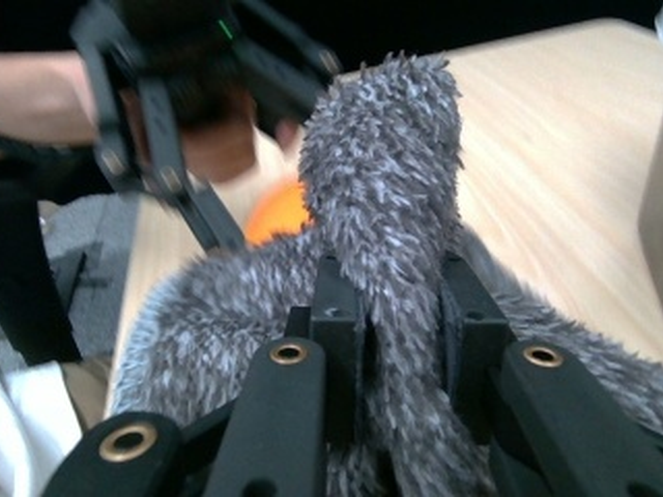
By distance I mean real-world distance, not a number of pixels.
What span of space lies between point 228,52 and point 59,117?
0.174 meters

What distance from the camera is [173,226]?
1.210 feet

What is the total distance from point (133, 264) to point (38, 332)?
235 millimetres

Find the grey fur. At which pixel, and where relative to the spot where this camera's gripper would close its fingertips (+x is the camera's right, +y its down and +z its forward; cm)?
[382, 156], offset (-0.2, -2.5, -2.3)

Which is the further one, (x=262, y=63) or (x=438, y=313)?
(x=262, y=63)

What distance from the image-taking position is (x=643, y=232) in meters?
0.276

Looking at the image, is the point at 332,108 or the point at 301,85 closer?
the point at 332,108

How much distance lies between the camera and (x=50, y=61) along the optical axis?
29.7 cm

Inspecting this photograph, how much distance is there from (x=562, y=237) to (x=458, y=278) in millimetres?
246

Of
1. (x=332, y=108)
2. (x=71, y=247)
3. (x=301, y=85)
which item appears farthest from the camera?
(x=71, y=247)

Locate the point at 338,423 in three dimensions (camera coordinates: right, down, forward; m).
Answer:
(0.001, 0.030, 0.076)

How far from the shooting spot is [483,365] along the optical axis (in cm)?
7.4

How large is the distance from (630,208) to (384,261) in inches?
11.82

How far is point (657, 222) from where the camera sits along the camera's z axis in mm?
253

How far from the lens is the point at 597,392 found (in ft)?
0.195

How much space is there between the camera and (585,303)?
252 mm

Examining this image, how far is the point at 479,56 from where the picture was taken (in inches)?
21.50

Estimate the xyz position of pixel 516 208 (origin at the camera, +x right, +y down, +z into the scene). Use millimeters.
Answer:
(135, -29, 324)
